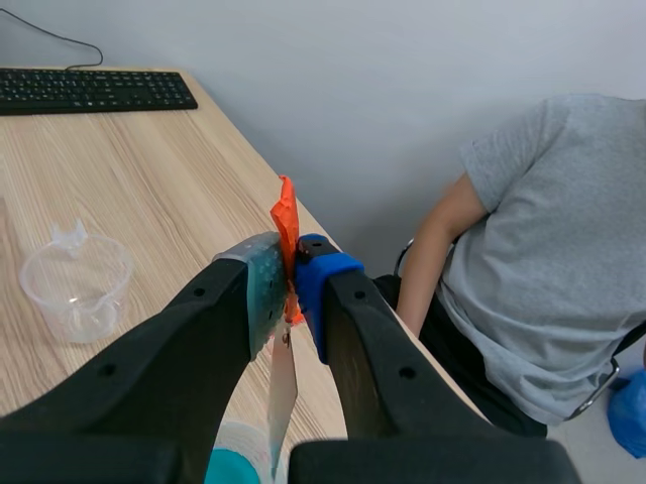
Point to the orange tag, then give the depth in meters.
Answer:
(285,225), 0.117 meters

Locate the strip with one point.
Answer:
(281,391)

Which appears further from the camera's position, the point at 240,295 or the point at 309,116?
the point at 309,116

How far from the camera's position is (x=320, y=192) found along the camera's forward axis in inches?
41.38

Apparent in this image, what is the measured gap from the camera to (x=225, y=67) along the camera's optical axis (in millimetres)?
849

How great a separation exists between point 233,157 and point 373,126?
0.358m

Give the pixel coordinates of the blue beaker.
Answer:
(233, 469)

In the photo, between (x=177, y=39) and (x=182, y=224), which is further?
(x=177, y=39)

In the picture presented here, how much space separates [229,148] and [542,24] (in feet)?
2.074

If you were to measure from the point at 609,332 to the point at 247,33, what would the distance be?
0.880m

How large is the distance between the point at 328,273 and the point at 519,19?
0.840 meters

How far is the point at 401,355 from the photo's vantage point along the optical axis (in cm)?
7.0

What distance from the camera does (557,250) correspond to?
2.168ft

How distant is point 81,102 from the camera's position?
0.663m

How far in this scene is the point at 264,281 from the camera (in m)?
0.112

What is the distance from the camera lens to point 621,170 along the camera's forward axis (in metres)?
0.582

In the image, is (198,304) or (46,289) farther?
(46,289)

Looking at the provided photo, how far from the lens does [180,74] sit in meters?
0.843

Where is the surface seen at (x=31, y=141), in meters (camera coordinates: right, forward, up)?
(-0.447, 0.586, 0.147)

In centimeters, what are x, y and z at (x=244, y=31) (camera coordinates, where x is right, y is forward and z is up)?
(-17.2, 79.8, 42.4)
